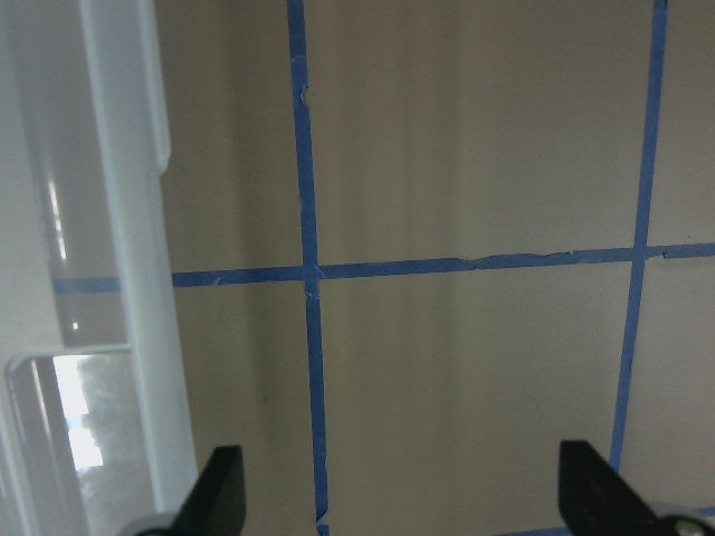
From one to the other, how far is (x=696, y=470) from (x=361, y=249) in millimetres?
353

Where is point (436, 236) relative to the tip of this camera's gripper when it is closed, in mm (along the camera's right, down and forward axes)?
(39, -80, 196)

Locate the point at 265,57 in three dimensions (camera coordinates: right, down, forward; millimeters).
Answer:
(-60, -125, 313)

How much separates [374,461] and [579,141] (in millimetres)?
277

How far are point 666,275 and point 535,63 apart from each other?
0.19 m

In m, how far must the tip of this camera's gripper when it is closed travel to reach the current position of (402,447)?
0.25

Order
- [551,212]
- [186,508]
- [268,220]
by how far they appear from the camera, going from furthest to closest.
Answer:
1. [551,212]
2. [268,220]
3. [186,508]

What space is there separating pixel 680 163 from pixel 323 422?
0.32m

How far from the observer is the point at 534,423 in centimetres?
40.5

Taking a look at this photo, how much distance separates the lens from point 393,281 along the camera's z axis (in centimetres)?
36.0

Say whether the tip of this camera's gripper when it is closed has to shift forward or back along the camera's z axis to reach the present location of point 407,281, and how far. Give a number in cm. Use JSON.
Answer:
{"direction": "forward", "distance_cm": 20.2}

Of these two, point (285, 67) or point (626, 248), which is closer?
point (285, 67)

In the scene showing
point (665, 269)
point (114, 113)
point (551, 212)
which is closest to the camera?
point (114, 113)

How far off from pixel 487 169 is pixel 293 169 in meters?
0.13

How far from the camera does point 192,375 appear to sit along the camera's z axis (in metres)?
0.36

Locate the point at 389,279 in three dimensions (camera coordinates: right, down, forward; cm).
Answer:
(1.7, 1.1, 35.9)

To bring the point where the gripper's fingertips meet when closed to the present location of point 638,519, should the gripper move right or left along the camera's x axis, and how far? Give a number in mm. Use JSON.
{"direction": "right", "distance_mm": 48}

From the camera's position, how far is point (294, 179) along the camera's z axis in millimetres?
334

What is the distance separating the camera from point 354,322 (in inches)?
14.35

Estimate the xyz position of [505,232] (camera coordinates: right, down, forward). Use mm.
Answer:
(99, -22, 361)

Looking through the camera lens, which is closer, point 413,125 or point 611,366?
point 413,125

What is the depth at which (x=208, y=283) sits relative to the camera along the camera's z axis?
344 millimetres

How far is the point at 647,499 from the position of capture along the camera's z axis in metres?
0.44

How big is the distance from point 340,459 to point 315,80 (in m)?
0.27

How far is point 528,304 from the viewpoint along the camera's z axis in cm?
37.7

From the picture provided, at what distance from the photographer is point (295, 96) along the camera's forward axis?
32.1 centimetres

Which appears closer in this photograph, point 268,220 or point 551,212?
point 268,220
